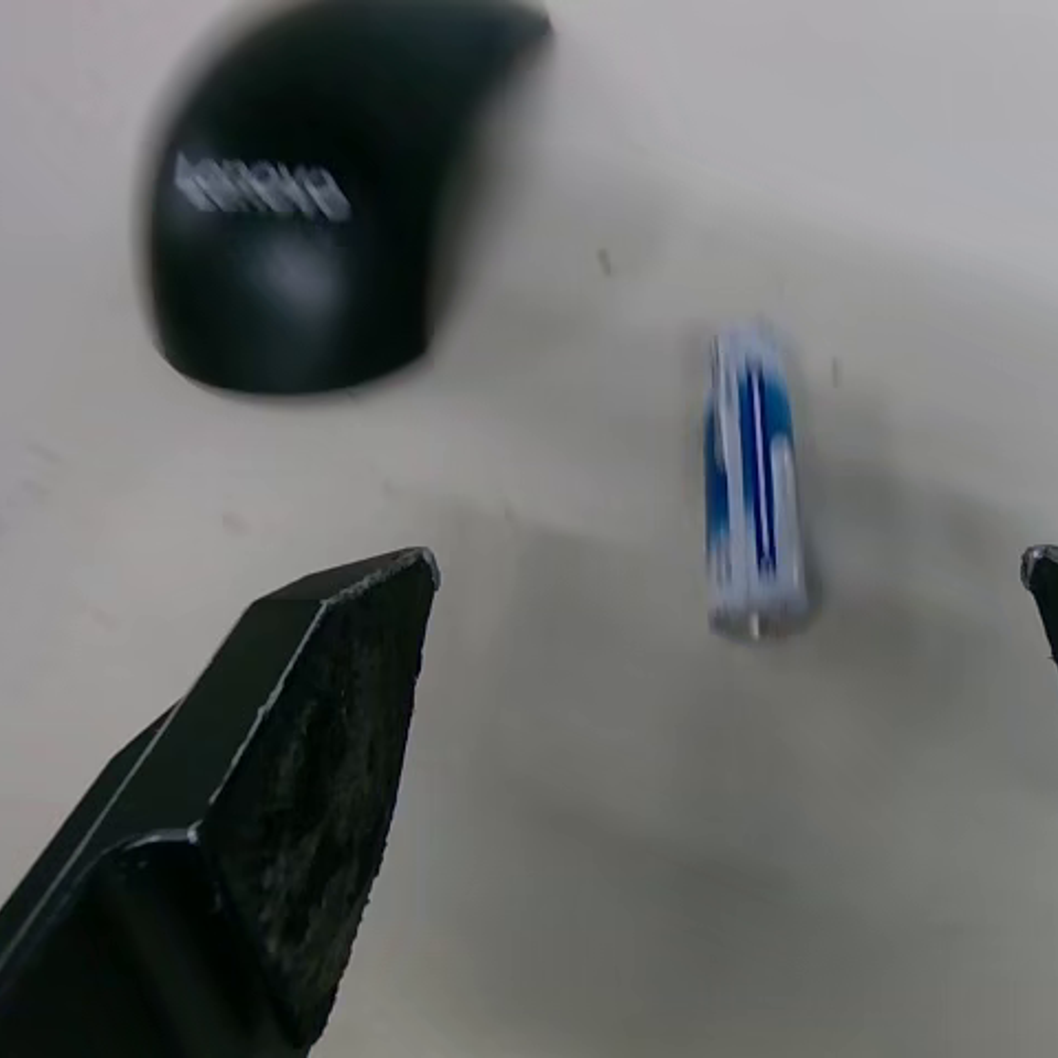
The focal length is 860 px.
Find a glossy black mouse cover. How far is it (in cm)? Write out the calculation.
Location: (305, 155)
Edges: (171, 120), (436, 223)
Apparent size = sqrt((436 - 171)**2 + (223 - 120)**2) = 284 px
Actual size ~ 4.7 cm
Depth = focal length * actual size / apparent size = 860 * 4.7 / 284 = 14.2 cm
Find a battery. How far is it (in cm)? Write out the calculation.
Location: (750, 468)
Edges: (706, 484), (794, 478)
Apparent size = sqrt((794 - 706)**2 + (484 - 478)**2) = 88 px
Actual size ~ 1.3 cm
Depth = focal length * actual size / apparent size = 860 * 1.3 / 88 = 12.7 cm
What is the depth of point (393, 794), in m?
0.082
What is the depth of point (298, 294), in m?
0.139
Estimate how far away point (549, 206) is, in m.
0.163
